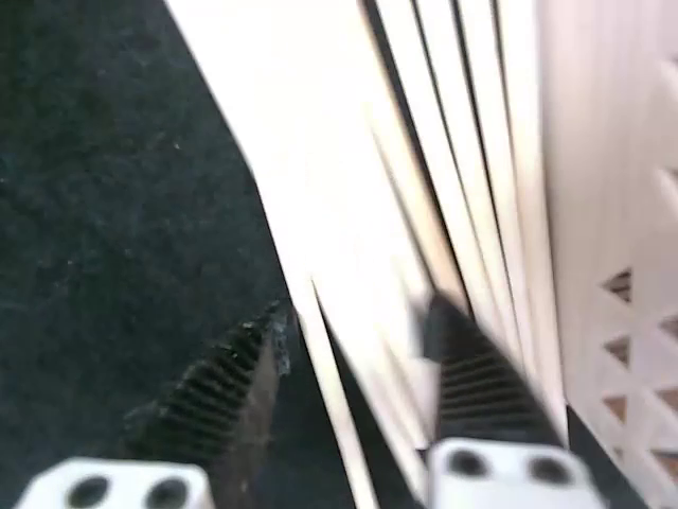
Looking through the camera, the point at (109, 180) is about 10 centimeters away.
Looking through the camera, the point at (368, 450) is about 14 centimeters away.
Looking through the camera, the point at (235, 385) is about 10 centimeters away.
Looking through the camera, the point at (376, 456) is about 14 centimeters away.
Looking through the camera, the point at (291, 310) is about 12 centimeters away.
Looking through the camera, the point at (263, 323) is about 11 centimeters away.
